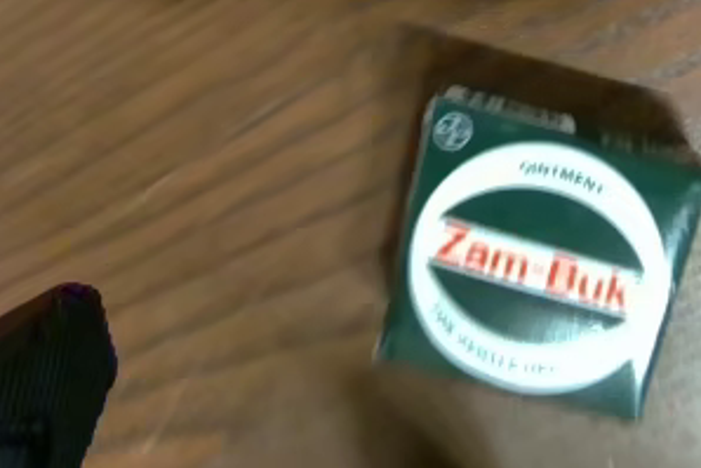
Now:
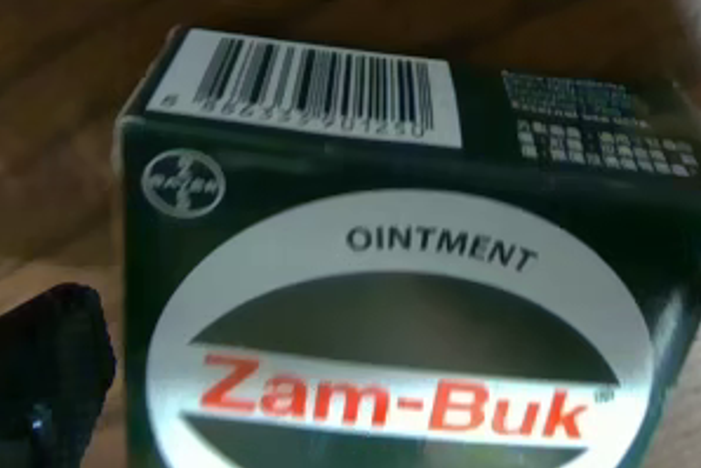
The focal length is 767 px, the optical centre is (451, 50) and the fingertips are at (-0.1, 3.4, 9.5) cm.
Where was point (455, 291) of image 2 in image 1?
[566, 202]
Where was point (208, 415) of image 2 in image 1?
[438, 263]
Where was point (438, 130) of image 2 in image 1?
[564, 127]
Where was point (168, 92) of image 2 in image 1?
[450, 96]
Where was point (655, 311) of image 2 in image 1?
[665, 231]
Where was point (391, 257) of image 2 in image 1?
[538, 179]
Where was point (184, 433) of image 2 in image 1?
[425, 272]
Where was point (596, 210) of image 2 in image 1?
[634, 166]
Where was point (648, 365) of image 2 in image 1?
[662, 266]
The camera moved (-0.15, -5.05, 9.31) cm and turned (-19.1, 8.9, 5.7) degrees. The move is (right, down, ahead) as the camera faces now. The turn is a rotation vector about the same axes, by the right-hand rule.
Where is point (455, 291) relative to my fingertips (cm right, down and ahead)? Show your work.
Same point in image 1: (566, 202)
Lens distortion: small
Corrected for the turn = (566, 202) rotated by (19.1, -8.9, -5.7) degrees = (446, -63)
Parallax in y = -63 - 291 = -354 px
Pixels from centre = -63 - 50 = -113 px
Depth = (focal length * move down - pixels from centre * move ahead) / parallax = (767 * (-5.05) - (-113) * 9.31) / (-354) = (-3873.35 - (-1052.03)) / (-354) = -2821.32 / (-354) = 8.0 cm
Right of the camera = (x - centre x) * depth / focal length = (455 - 451) * 8.0 / 767 = 0.0 cm
Down from the camera = (y - centre y) * depth / focal length = (291 - 50) * 8.0 / 767 = 2.5 cm
Offset = (right, down, depth) - fingertips = (0.0, 2.5, 8.0) - (-0.1, 3.4, 9.5) = (0.1, -0.9, -1.5) cm
Would closing now pinch that exact spot? maybe
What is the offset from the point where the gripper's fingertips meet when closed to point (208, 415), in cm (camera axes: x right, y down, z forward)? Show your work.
Same point in image 1: (438, 263)
Lens distortion: small
Corrected for the turn = (438, 263) rotated by (19.1, -8.9, -5.7) degrees = (327, 9)
Parallax in y = 9 - 415 = -406 px
Pixels from centre = 9 - 50 = -41 px
Depth = (focal length * move down - pixels from centre * move ahead) / parallax = (767 * (-5.05) - (-41) * 9.31) / (-406) = (-3873.35 - (-381.71)) / (-406) = -3491.64 / (-406) = 8.6 cm
Right of the camera = (x - centre x) * depth / focal length = (208 - 451) * 8.6 / 767 = -2.7 cm
Down from the camera = (y - centre y) * depth / focal length = (415 - 50) * 8.6 / 767 = 4.1 cm
Offset = (right, down, depth) - fingertips = (-2.7, 4.1, 8.6) - (-0.1, 3.4, 9.5) = (-2.6, 0.7, -0.9) cm
Would closing now pinch that exact spot? maybe
